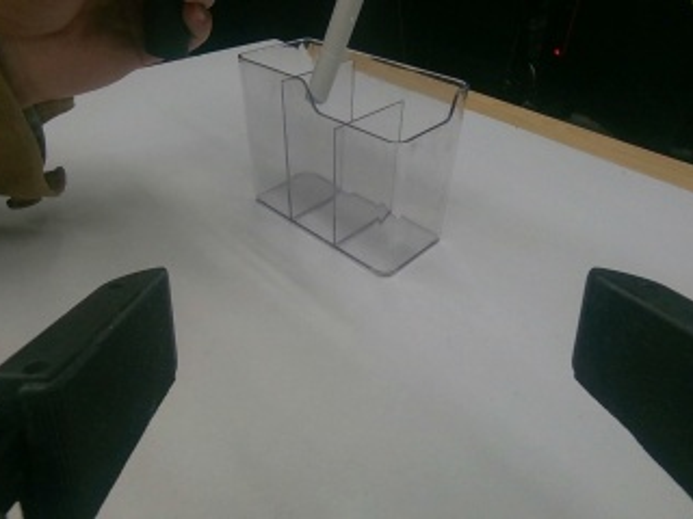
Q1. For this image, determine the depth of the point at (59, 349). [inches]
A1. 2.5 in

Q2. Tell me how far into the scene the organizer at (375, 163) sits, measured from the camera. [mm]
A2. 237 mm

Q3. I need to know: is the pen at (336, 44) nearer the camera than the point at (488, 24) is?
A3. Yep

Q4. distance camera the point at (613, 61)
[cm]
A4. 166.2 cm

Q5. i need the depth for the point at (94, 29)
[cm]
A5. 24.5 cm

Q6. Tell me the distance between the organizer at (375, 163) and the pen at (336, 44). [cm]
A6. 6.0 cm

